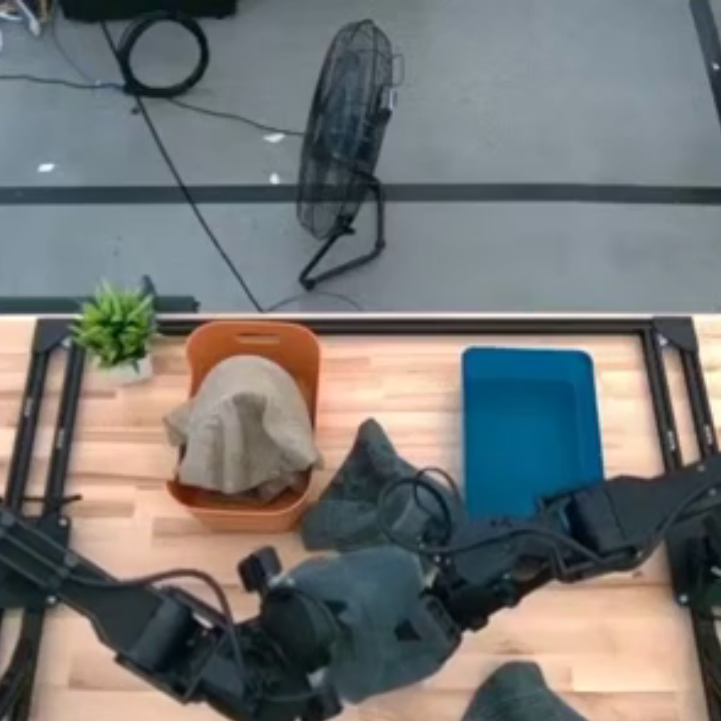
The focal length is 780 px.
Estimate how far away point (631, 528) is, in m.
0.680
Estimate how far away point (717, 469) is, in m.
0.672
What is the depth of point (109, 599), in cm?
65.7
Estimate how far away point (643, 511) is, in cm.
68.2
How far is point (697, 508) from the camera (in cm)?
67.2
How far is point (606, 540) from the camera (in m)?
0.682
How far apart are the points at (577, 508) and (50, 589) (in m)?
0.459
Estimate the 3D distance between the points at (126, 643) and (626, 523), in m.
0.440
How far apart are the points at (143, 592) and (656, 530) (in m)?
0.443
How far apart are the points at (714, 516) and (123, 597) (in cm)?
66.9
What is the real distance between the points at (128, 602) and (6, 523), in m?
0.118
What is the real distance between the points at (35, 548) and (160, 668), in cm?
14.5
